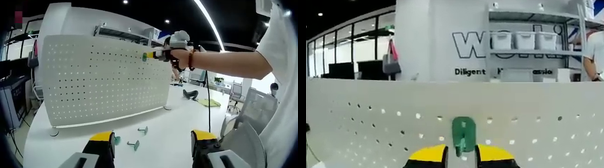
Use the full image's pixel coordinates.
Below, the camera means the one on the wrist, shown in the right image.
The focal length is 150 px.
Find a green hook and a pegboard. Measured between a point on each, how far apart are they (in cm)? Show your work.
Green hook: pixel (463, 134), depth ≈ 15.0 cm
Pegboard: pixel (551, 134), depth ≈ 13.4 cm
Offset in the image plane ≈ 9.6 cm
Depth offset = 15.0 − 13.4 = 1.6 cm
Distance = √(offset in the image plane² + depth offset²) = √(9.6² + 1.6²) = 9.7 cm
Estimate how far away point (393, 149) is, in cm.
17.5
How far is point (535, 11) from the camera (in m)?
1.809
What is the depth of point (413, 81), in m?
0.156
